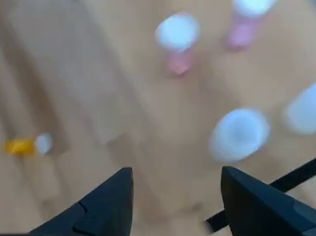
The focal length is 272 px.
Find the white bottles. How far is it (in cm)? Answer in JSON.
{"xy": [240, 132], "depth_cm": 17.8}
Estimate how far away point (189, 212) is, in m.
0.378
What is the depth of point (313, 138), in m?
0.237
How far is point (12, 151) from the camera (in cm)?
40.0
